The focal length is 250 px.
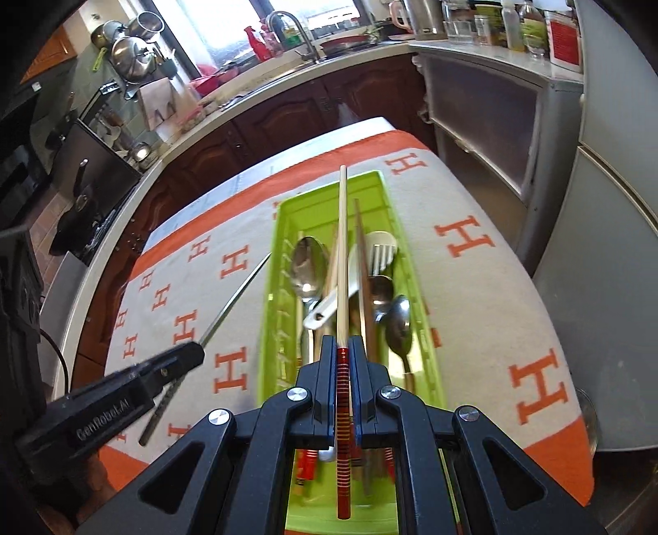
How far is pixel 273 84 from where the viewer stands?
69.9 cm

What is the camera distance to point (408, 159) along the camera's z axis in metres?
0.314

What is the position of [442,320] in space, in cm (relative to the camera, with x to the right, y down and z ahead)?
(8.1, 3.0, 18.7)

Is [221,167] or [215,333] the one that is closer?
[215,333]

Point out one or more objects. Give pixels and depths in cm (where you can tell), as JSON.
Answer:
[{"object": "wooden chopstick", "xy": [342, 247], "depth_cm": 15.7}, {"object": "white spoon", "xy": [329, 307], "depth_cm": 18.9}, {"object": "sink", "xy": [282, 74]}, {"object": "fridge", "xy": [609, 247]}, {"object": "tray", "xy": [329, 193], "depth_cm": 26.2}]

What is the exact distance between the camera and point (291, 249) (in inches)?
10.19

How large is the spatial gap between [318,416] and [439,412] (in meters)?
0.040

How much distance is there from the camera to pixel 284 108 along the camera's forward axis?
2.475 ft

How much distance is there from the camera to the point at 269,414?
0.068 meters

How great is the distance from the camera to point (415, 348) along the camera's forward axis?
177mm

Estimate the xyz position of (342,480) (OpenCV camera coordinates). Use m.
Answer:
(0.001, 0.079, 0.078)

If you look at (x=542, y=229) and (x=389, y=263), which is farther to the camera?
(x=542, y=229)

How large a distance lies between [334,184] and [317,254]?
0.083 m

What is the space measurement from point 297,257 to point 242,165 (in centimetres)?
88.7

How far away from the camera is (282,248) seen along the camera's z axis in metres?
0.243

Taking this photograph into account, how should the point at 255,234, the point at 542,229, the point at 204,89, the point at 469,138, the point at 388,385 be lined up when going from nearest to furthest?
the point at 388,385
the point at 255,234
the point at 542,229
the point at 469,138
the point at 204,89

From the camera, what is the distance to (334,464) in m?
0.151

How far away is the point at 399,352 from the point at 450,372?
4.1 centimetres
